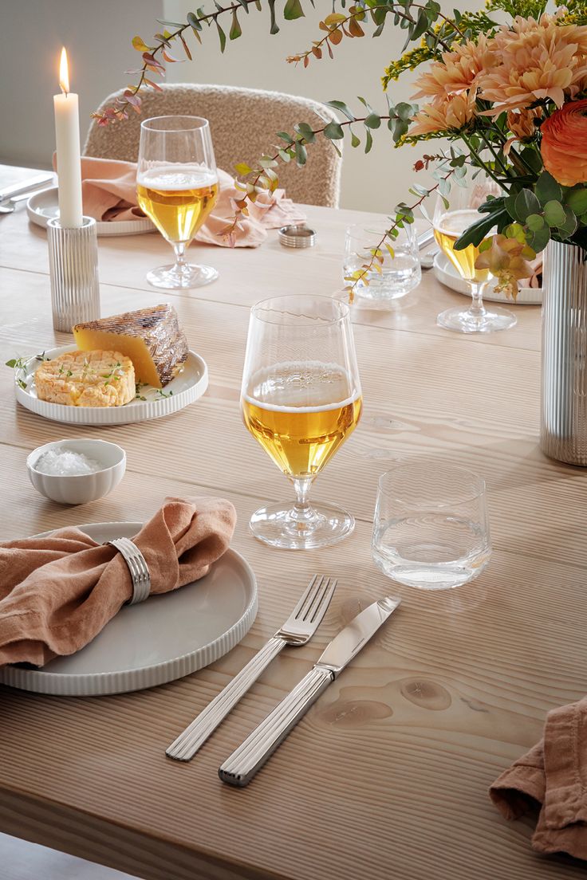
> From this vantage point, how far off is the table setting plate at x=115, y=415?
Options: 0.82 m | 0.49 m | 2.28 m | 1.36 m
1.36 m
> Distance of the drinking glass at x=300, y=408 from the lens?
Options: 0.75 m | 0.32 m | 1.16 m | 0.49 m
1.16 m
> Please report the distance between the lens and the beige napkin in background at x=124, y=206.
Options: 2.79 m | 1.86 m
1.86 m
